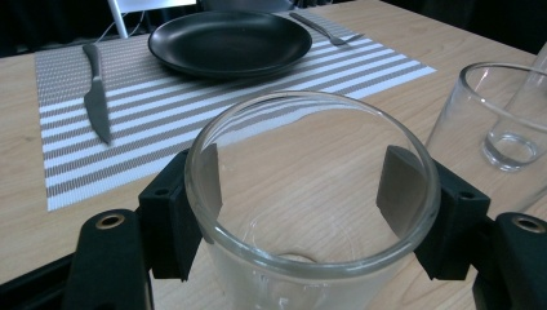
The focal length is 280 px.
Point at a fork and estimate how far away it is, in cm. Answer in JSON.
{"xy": [337, 41], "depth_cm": 43.5}
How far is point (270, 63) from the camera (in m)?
0.359
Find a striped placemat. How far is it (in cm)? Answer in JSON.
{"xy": [164, 102], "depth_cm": 30.0}
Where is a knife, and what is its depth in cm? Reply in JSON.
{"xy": [96, 97], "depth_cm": 29.5}
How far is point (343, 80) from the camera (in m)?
0.350
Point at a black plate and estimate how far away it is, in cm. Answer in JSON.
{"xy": [213, 44], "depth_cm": 39.4}
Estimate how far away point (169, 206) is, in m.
0.070
